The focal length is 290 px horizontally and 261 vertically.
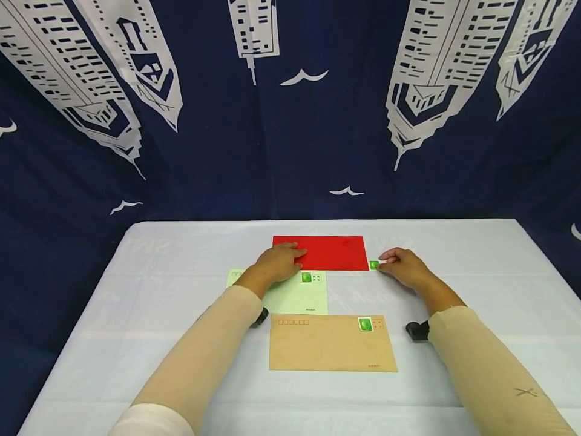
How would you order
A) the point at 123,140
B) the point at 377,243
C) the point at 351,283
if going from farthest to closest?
the point at 377,243 → the point at 351,283 → the point at 123,140

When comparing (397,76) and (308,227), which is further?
(308,227)

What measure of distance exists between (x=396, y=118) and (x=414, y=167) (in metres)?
0.14

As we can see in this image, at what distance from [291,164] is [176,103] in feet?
0.84

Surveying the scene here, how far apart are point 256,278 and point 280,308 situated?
12.7 centimetres

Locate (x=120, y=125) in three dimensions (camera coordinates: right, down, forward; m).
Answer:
(-0.310, -0.187, 0.507)

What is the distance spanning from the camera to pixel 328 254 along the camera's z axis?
68.5 cm

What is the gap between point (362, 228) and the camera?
74.9 centimetres

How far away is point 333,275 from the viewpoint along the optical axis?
637mm

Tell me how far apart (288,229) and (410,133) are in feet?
1.18

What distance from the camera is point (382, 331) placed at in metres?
0.56

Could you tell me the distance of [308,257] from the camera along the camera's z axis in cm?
68.0

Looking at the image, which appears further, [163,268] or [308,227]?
[308,227]

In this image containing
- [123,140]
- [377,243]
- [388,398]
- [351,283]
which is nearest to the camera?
[388,398]

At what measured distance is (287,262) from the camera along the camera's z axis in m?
0.57

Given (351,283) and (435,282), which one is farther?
(351,283)

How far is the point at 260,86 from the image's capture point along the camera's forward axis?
488 mm

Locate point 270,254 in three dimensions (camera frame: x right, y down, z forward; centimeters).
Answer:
(-4.0, 8.3, 58.3)

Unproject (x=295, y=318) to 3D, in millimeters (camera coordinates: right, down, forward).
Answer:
(9, 222, 572)

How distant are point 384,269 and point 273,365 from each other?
0.31 m

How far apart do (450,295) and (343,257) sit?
23.6 cm

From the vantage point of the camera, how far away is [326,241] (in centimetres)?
71.5

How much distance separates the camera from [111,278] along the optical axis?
63.5 cm
